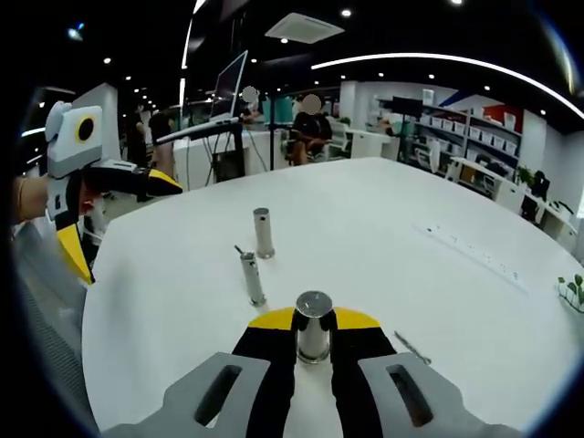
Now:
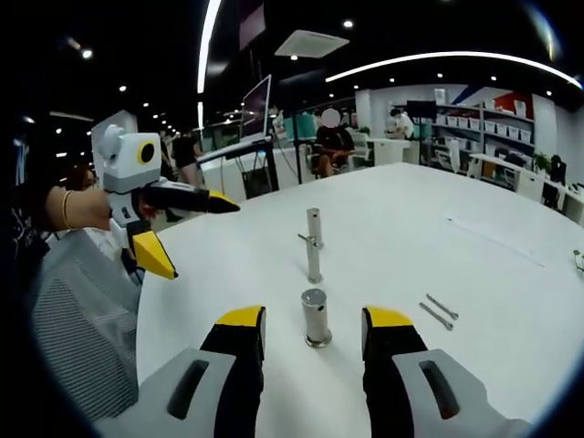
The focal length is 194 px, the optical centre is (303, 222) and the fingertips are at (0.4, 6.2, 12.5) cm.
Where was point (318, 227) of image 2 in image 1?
[266, 232]
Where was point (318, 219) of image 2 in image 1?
[267, 223]
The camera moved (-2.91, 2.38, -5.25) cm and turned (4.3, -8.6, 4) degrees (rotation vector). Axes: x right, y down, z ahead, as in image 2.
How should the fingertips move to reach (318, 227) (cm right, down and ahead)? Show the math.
Same point in image 1: (266, 232)
Lens distortion: small
Corrected for the turn = (266, 232) rotated by (-4.3, 8.6, -4) degrees = (297, 248)
Shift in x = 297 - 318 = -21 px
Pixels from centre = 297 - 303 = -6 px
Depth = (focal length * move right - pixels from centre * move ahead) / shift = (194 * (-2.91) - (-6) * (-5.25)) / (-21) = (-564.54 - 31.5) / (-21) = -596.04 / (-21) = 28.4 cm
Right of the camera = (x - centre x) * depth / focal length = (318 - 303) * 28.4 / 194 = 2.2 cm
Down from the camera = (y - centre y) * depth / focal length = (227 - 222) * 28.4 / 194 = 0.7 cm
From the fingertips = (right, down, depth) - fingertips = (2.2, 0.7, 28.4) - (0.4, 6.2, 12.5) = (1.8, -5.5, 15.9) cm
Between the fingers? no
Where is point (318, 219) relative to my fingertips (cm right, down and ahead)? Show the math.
Same point in image 1: (267, 223)
Lens distortion: small
Corrected for the turn = (267, 223) rotated by (-4.3, 8.6, -4) degrees = (297, 239)
Shift in x = 297 - 318 = -21 px
Pixels from centre = 297 - 303 = -6 px
Depth = (focal length * move right - pixels from centre * move ahead) / shift = (194 * (-2.91) - (-6) * (-5.25)) / (-21) = (-564.54 - 31.5) / (-21) = -596.04 / (-21) = 28.4 cm
Right of the camera = (x - centre x) * depth / focal length = (318 - 303) * 28.4 / 194 = 2.2 cm
Down from the camera = (y - centre y) * depth / focal length = (219 - 222) * 28.4 / 194 = -0.4 cm
From the fingertips = (right, down, depth) - fingertips = (2.2, -0.4, 28.4) - (0.4, 6.2, 12.5) = (1.8, -6.6, 15.9) cm
Between the fingers? no
